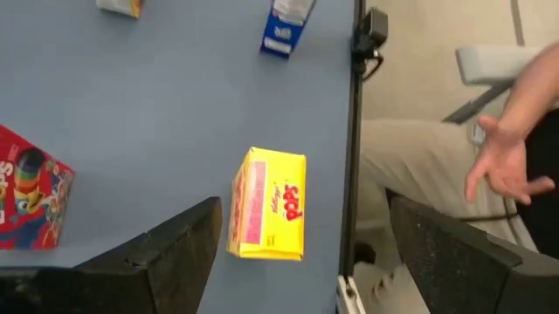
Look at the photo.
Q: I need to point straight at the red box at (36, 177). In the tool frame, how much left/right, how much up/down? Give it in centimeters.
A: left: 18.7 and down: 2.5
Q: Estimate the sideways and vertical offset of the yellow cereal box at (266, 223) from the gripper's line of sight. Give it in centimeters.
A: left: 1.9 and down: 4.1
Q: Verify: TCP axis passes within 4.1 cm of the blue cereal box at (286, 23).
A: No.
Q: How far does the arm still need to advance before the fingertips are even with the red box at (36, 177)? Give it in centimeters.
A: 8.8
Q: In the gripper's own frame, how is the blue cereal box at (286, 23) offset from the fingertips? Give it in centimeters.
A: left: 0.6, up: 9.1 and forward: 24.2
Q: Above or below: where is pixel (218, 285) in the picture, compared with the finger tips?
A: Below.
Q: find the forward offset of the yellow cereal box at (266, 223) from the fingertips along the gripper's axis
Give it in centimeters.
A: 5.3
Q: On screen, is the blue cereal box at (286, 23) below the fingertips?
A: No.
